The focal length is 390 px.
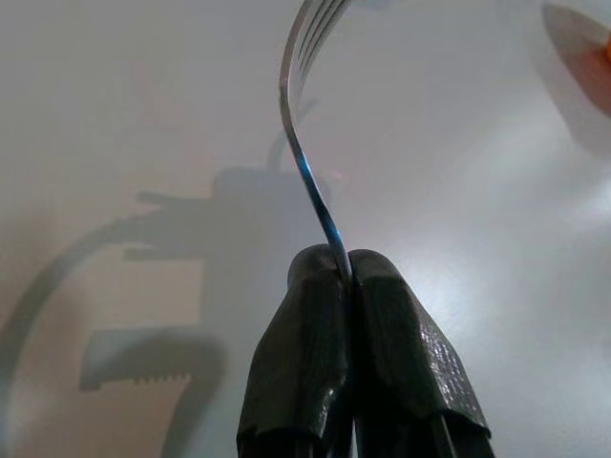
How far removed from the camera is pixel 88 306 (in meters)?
0.11

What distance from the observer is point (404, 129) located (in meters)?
0.20

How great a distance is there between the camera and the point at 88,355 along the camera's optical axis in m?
0.11

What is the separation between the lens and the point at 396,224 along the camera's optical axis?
16.6 cm

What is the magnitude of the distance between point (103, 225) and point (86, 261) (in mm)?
13

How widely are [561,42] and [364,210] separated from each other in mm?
311

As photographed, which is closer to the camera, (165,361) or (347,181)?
(165,361)

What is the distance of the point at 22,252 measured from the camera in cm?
11.0

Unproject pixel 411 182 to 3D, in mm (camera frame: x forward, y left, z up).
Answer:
(182, -48, 21)

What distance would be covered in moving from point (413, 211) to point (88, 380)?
0.14 m

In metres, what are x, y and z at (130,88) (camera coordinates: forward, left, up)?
(0.148, 0.068, 0.054)

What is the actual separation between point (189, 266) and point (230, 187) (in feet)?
0.12

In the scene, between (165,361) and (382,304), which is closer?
(382,304)

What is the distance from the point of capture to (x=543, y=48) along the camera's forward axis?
321 millimetres

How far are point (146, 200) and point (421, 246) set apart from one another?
0.358 feet

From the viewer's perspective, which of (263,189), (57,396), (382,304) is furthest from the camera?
(263,189)

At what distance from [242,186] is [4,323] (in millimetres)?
82

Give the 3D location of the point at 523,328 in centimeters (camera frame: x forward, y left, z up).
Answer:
(16.5, -9.1, -4.3)

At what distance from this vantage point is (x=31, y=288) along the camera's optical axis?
107 millimetres

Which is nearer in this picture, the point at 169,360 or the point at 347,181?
the point at 169,360

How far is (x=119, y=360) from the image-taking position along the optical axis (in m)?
0.11

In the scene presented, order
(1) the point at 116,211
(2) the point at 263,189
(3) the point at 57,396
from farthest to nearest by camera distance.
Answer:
(2) the point at 263,189 > (1) the point at 116,211 > (3) the point at 57,396

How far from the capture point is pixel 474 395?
2.52 inches
